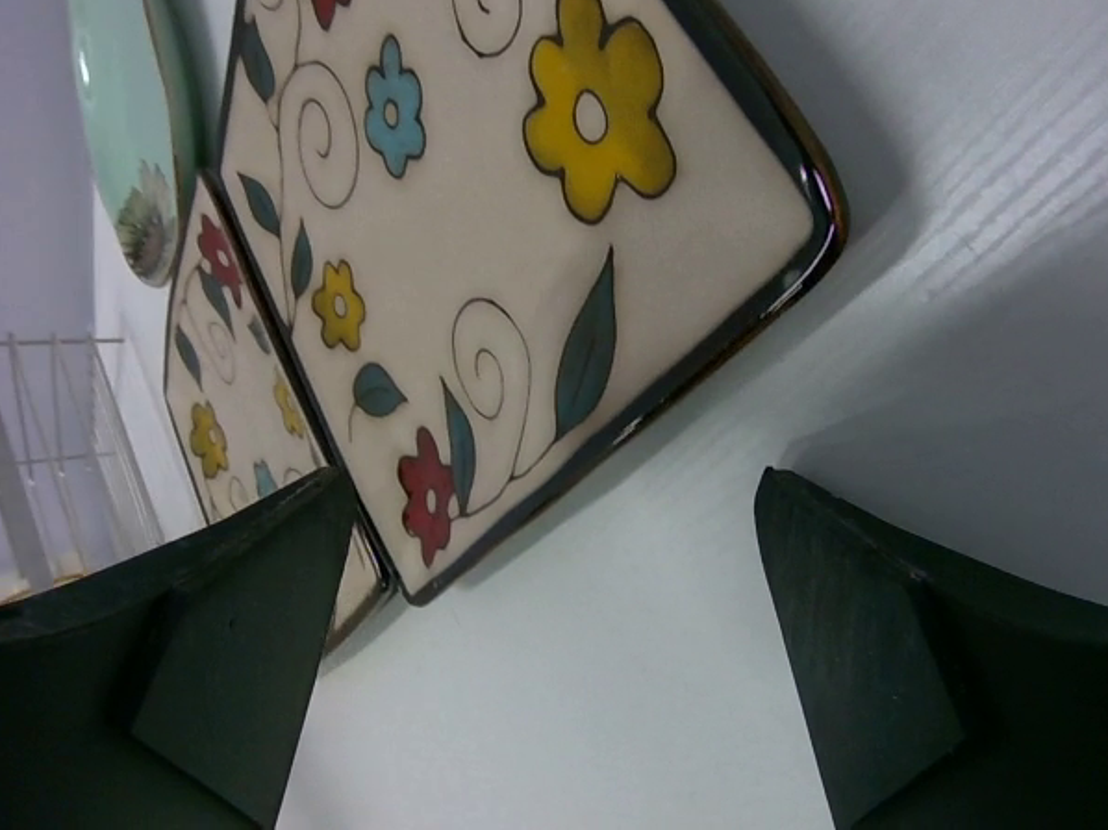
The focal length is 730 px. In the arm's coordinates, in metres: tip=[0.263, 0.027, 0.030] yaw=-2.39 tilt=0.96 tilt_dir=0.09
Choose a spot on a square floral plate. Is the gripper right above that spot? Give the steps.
Square floral plate: pixel (527, 189)
Going straight down, the gripper lands at: (613, 459)
Gap right in the image ≈ -0.036 m
Gap up in the image ≈ 0.055 m
Image right, in the arm's axes = (cos(yaw), sin(yaw)) = (cos(-2.39), sin(-2.39)) = (-0.731, -0.683)
Image up, in the arm's axes = (-sin(yaw), cos(yaw)) = (0.683, -0.731)
Move = gap right × image right + gap up × image up = -0.036 × (-0.731, -0.683) + 0.055 × (0.683, -0.731) = (0.064, -0.016) m
New position = tip + move = (0.263, 0.027) + (0.064, -0.016) = (0.327, 0.011) m
Length of the move = √(0.064² + (-0.016)²) = 0.066 m
Lined up (within 0.02 m)? 0.066 ≥ 0.02, so no
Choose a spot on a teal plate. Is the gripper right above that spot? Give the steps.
Teal plate: pixel (126, 52)
Going straight down, the gripper lands at: (613, 459)
Gap right in the image ≈ -0.392 m
Gap up in the image ≈ 0.118 m
Image right, in the arm's axes = (cos(yaw), sin(yaw)) = (cos(-2.39), sin(-2.39)) = (-0.731, -0.683)
Image up, in the arm's axes = (-sin(yaw), cos(yaw)) = (0.683, -0.731)
Move = gap right × image right + gap up × image up = -0.392 × (-0.731, -0.683) + 0.118 × (0.683, -0.731) = (0.367, 0.181) m
New position = tip + move = (0.263, 0.027) + (0.367, 0.181) = (0.630, 0.208) m
Length of the move = √(0.367² + 0.181²) = 0.409 m
Lined up (within 0.02 m)? 0.409 ≥ 0.02, so no
